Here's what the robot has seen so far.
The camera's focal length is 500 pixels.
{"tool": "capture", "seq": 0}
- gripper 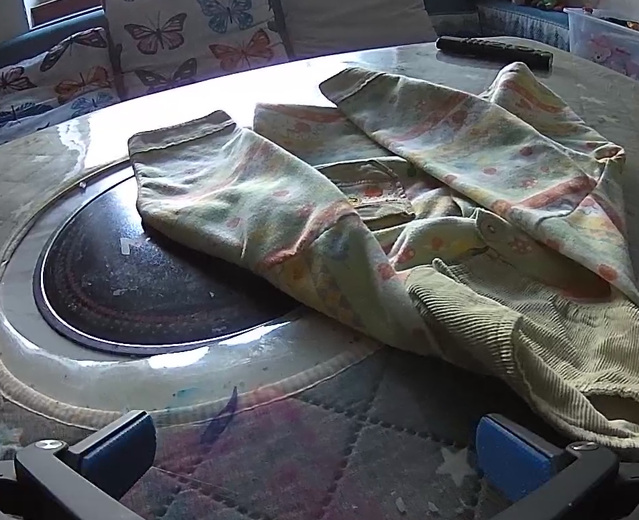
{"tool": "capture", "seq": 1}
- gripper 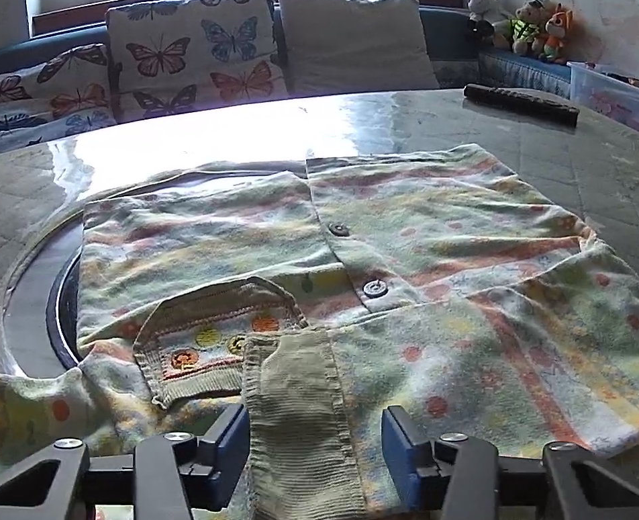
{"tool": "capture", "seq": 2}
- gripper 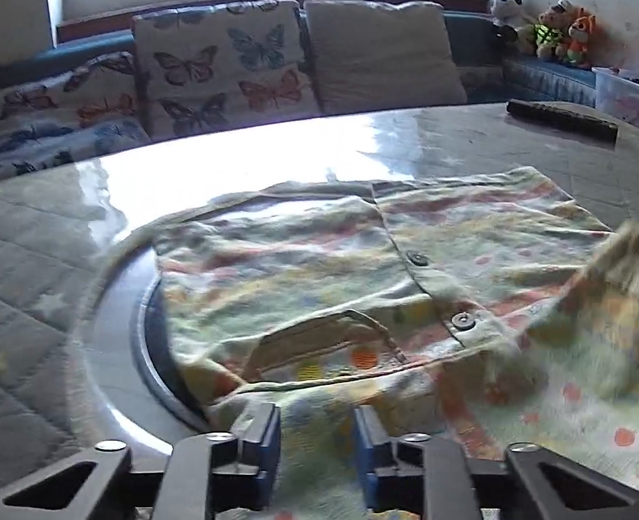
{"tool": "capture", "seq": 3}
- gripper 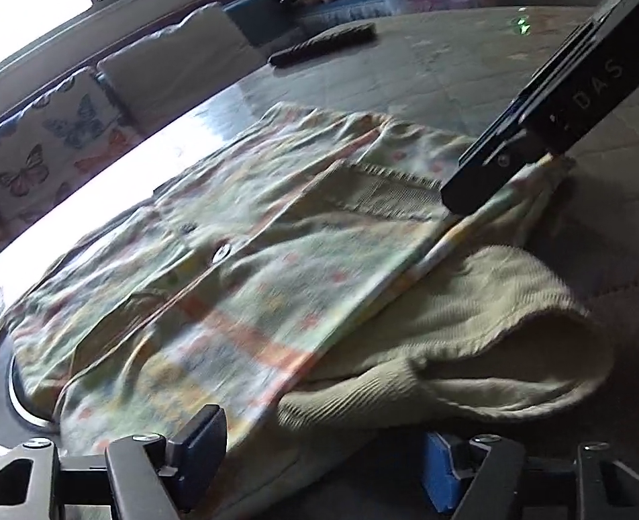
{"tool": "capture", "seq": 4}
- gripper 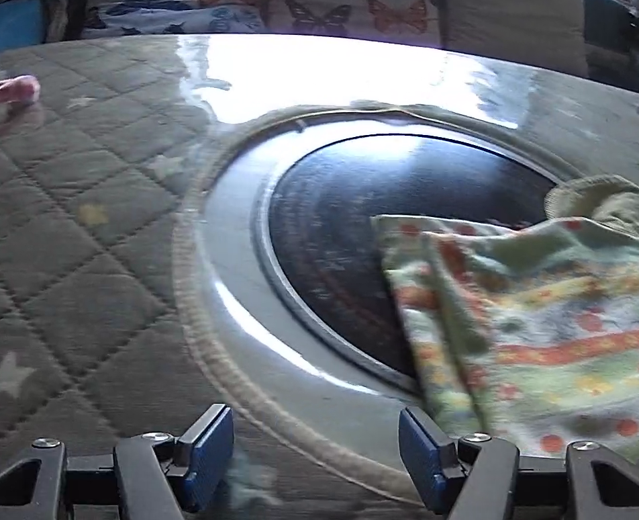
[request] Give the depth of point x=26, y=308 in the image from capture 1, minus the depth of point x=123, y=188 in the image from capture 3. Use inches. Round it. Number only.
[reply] -11
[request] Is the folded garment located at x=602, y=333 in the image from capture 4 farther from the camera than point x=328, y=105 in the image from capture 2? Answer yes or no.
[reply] No
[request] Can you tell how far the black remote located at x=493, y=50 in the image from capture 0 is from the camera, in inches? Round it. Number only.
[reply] 24
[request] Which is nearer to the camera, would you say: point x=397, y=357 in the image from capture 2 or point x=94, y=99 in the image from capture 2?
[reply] point x=397, y=357 in the image from capture 2
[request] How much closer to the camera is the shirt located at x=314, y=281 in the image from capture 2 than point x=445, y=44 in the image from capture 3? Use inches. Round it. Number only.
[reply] 9
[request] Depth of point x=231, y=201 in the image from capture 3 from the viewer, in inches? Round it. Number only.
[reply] 15
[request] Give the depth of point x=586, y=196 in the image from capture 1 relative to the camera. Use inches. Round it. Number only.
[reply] 15
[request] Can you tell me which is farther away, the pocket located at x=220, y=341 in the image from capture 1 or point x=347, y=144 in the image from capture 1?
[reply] point x=347, y=144 in the image from capture 1
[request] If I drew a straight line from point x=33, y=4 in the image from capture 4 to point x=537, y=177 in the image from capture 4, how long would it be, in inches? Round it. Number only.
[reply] 61
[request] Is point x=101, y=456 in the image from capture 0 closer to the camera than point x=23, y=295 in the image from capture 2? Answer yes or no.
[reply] Yes
